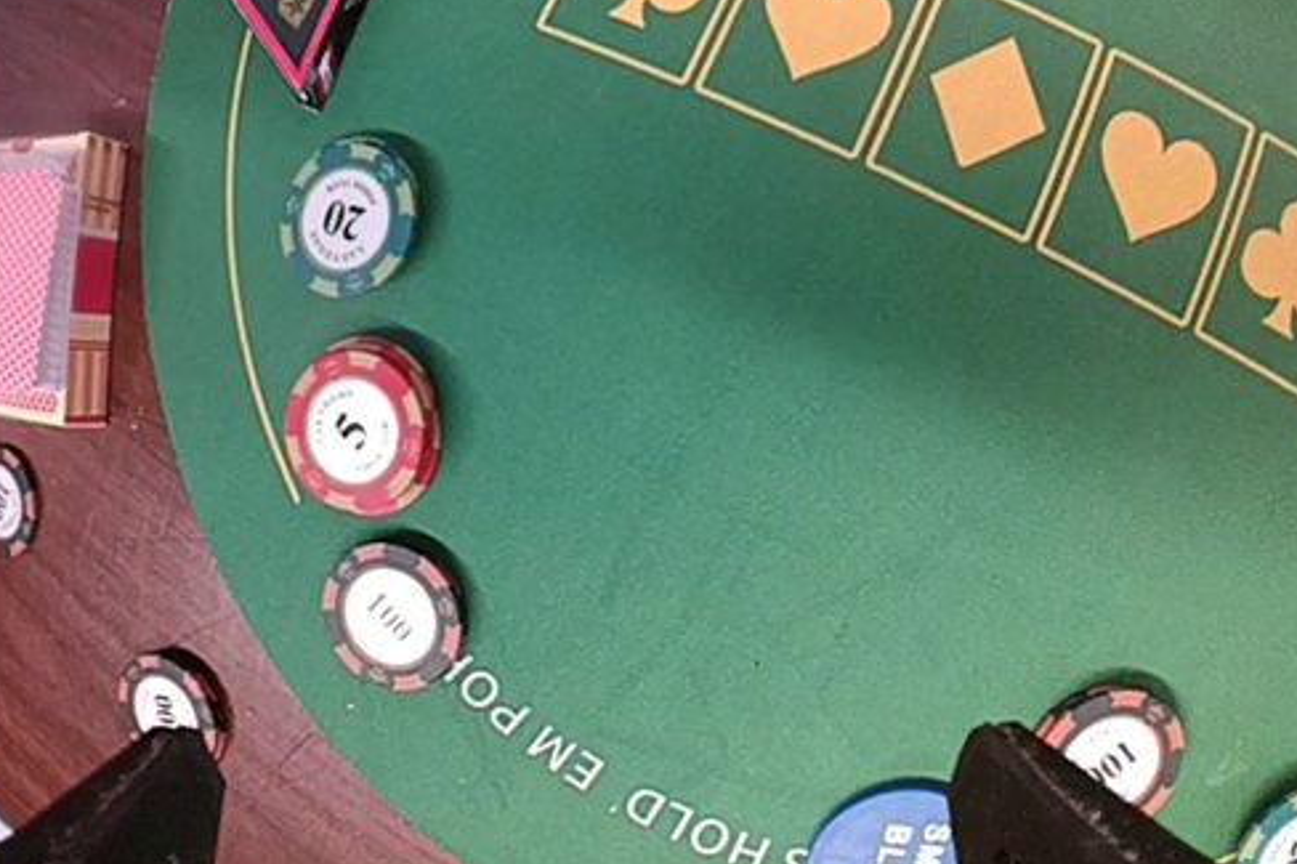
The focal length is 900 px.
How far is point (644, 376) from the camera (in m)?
0.213
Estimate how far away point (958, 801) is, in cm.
9.7
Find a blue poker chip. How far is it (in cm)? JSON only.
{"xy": [349, 216], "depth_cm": 22.6}
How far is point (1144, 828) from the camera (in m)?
0.063
